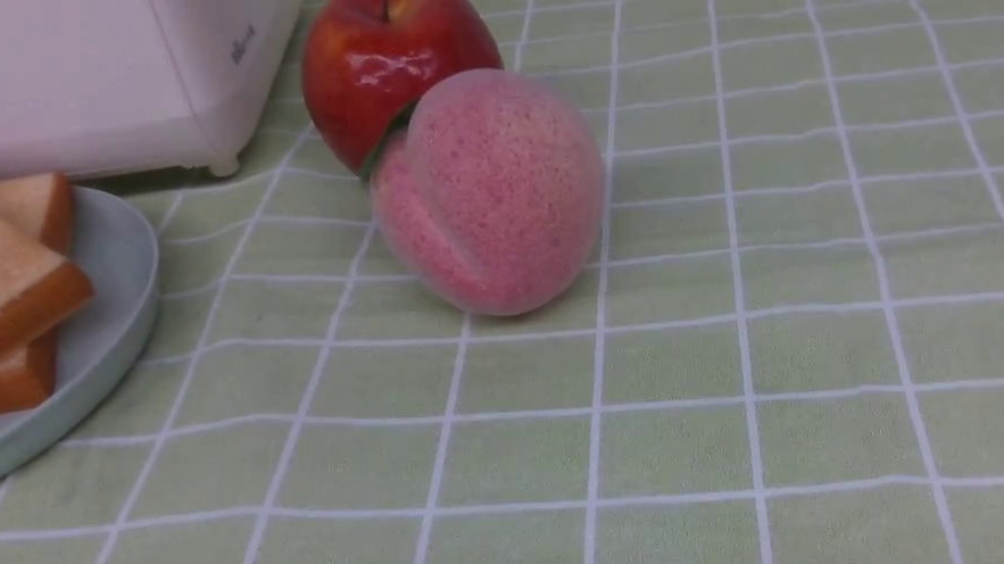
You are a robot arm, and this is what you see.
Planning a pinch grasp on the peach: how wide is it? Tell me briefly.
Around 7.2 cm, I'd say.
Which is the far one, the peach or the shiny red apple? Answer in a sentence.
The shiny red apple is the more distant one.
